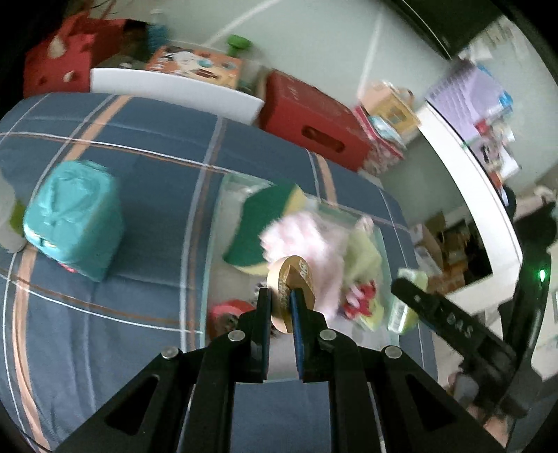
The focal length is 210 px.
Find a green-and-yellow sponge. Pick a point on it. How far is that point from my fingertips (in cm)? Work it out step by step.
Where the fingertips would meet: at (277, 295), depth ≈ 13.1 cm
Green-and-yellow sponge: at (272, 203), depth ≈ 21.9 cm
Forward = object depth - fingertip depth = 21.9 - 13.1 = 8.8 cm
Right of the fingertips ≈ -0.6 cm
Down from the fingertips ≈ -7.2 cm
Straight-line distance = √(forward² + right² + down²) = √(8.8² + (-0.6)² + (-7.2)²) = 11.4 cm
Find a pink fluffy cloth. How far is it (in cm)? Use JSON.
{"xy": [301, 233], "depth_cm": 16.9}
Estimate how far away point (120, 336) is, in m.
0.147
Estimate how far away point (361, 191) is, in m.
0.472
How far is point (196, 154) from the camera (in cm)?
28.4
